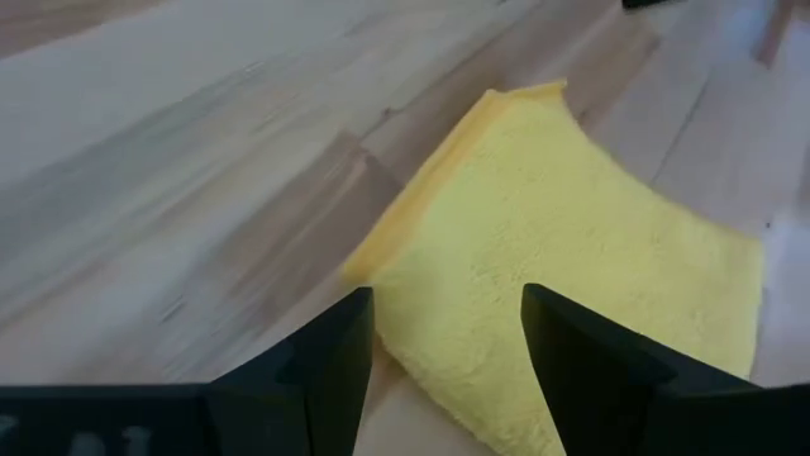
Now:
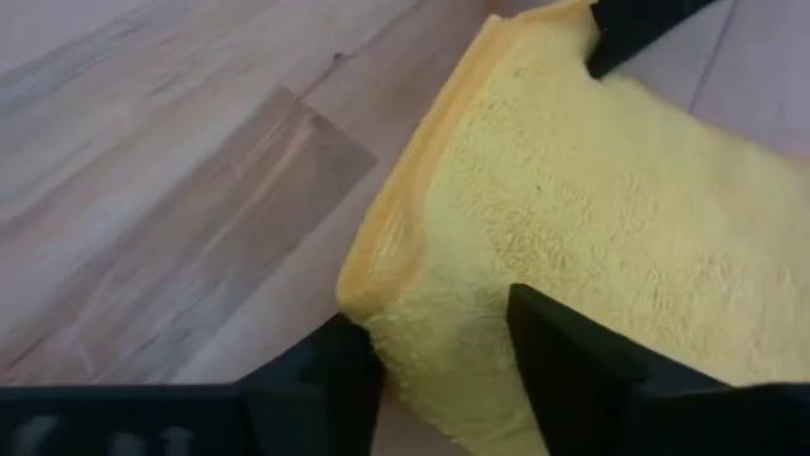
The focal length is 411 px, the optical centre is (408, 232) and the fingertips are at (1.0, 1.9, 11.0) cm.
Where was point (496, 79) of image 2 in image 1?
[489, 135]
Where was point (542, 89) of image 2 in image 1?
[523, 147]
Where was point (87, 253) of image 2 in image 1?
[209, 243]
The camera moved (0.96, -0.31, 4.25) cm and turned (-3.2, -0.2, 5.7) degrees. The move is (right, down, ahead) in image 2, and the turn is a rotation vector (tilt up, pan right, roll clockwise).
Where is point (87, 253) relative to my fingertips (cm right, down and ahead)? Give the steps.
Same point in image 1: (209, 243)
Lens distortion: small
Without the rotation = (209, 243) rotated by (3.2, 0.2, -5.7) degrees = (212, 240)
Shift in x = 212 − 87 = 125 px
Pixels from centre = 212 − 408 = -196 px
Depth = (focal length × move right − pixels from centre × move ahead) ÷ shift = (411 × 0.96 − (-196) × 4.25) ÷ 125 = (394.56 − (-833)) ÷ 125 = 1227.56 ÷ 125 = 9.8 cm
Right of the camera = (x − centre x) × depth ÷ focal length = (87 − 408) × 9.8 ÷ 411 = -7.7 cm
Down from the camera = (y − centre y) × depth ÷ focal length = (253 − 232) × 9.8 ÷ 411 = 0.5 cm
Offset = (right, down, depth) − fingertips = (-7.7, 0.5, 9.8) − (1.0, 1.9, 11.0) = (-8.7, -1.4, -1.2) cm
Would closing now pinch that exact spot? no
